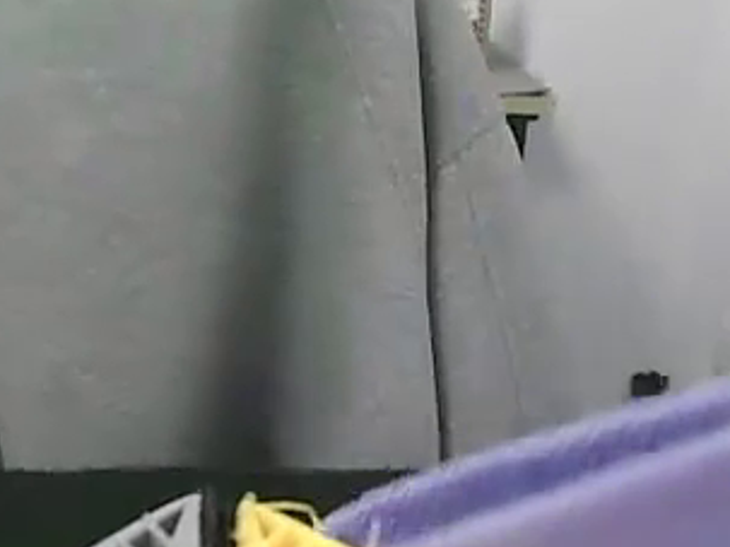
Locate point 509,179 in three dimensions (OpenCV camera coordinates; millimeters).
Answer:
(83, -54, 637)

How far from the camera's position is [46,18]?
58.0 centimetres

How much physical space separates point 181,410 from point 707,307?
1458mm

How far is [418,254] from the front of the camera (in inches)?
24.50

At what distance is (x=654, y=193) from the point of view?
1866mm

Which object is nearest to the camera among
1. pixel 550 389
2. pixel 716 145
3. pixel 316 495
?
pixel 316 495

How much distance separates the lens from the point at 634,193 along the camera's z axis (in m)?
1.88

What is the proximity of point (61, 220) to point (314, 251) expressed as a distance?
0.14 meters

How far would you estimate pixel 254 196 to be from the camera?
61.2 cm

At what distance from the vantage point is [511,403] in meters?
0.64

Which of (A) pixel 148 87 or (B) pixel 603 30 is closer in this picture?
(A) pixel 148 87

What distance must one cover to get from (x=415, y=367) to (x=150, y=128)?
0.655 feet

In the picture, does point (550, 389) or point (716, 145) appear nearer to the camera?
point (550, 389)

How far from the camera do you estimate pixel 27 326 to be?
609mm

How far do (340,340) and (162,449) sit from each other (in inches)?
4.69

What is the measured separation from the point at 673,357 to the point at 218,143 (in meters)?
1.50

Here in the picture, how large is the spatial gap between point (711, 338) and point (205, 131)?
4.913 feet

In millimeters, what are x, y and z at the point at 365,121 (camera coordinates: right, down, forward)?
(0, -84, 608)

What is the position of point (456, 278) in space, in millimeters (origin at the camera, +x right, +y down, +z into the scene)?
(52, 3, 627)

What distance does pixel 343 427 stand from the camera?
0.64 metres

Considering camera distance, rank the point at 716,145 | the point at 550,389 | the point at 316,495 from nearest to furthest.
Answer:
the point at 316,495
the point at 550,389
the point at 716,145

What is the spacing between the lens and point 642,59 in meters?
1.82

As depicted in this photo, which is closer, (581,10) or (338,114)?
(338,114)
